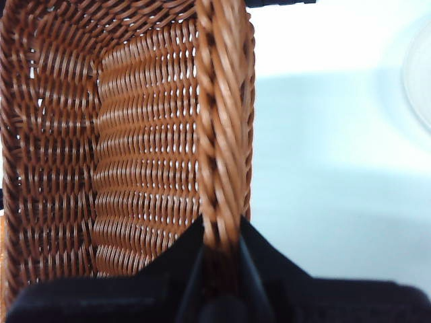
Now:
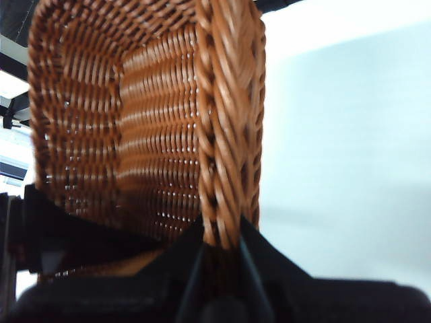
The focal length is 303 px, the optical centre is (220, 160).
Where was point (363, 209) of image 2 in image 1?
hidden
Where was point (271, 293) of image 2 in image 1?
on the gripper
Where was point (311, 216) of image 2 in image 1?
hidden
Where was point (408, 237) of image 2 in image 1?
[277, 214]
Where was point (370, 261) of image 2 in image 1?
hidden
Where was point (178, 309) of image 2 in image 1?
on the gripper
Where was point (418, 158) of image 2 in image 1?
[292, 154]
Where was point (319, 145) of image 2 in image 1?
hidden
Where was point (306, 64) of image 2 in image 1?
hidden
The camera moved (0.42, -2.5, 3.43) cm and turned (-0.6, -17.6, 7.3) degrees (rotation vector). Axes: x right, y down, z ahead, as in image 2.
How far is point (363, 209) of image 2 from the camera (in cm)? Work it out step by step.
Match in image 1: hidden, so can't triangulate
Depth: about 28.8 cm
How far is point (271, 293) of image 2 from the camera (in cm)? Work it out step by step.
Match in image 1: it moves with the camera, so can't triangulate
Depth: about 6.7 cm
